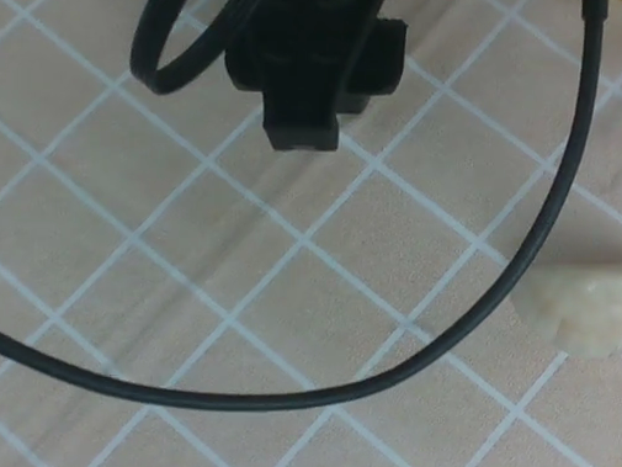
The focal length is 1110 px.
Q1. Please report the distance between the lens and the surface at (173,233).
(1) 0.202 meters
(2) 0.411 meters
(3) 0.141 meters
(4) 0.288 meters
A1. (2)

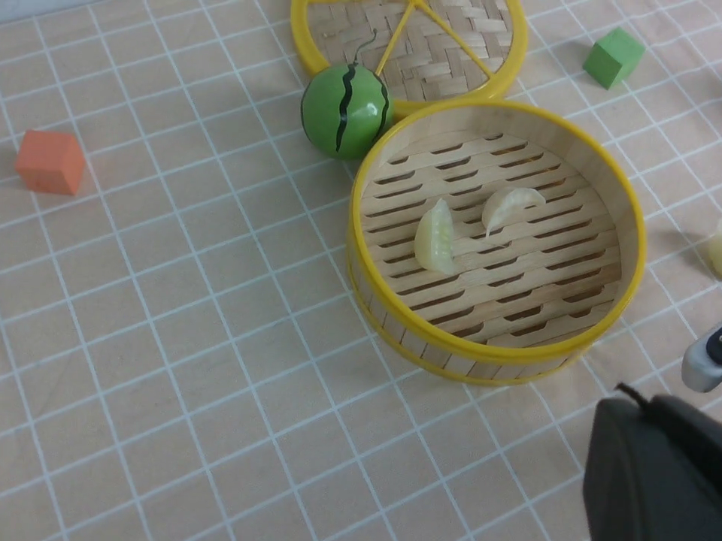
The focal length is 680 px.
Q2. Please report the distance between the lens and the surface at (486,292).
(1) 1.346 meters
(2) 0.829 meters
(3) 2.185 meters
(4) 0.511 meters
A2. (4)

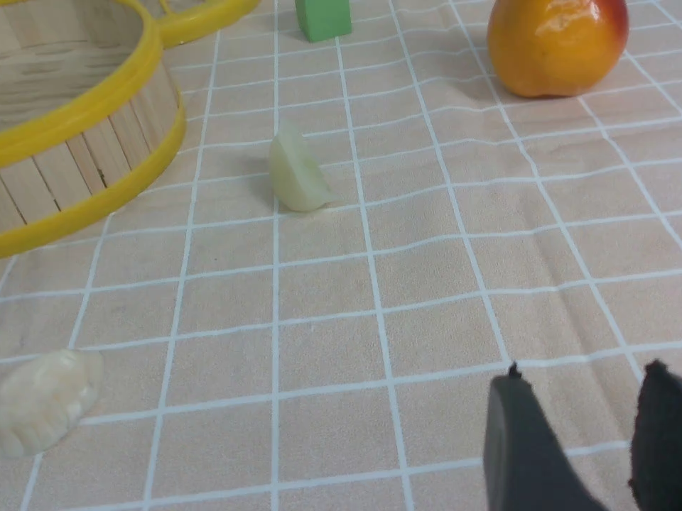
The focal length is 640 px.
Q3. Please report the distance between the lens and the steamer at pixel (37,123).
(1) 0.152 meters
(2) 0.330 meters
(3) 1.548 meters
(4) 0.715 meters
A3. (2)

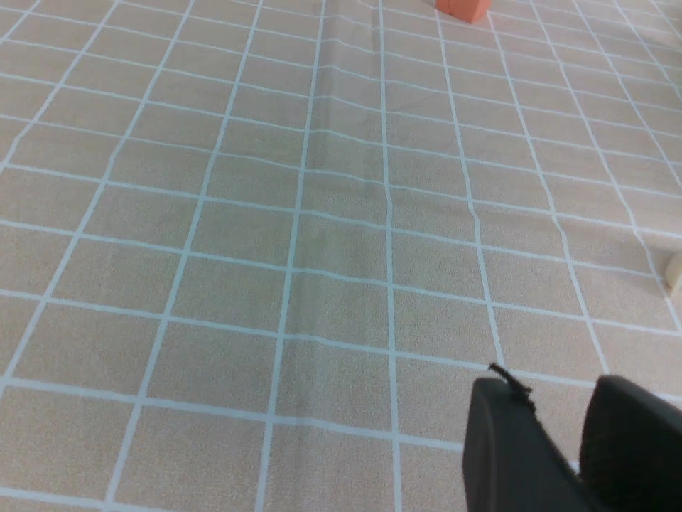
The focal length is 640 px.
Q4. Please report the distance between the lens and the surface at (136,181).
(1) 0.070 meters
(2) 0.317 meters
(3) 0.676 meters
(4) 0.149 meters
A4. (2)

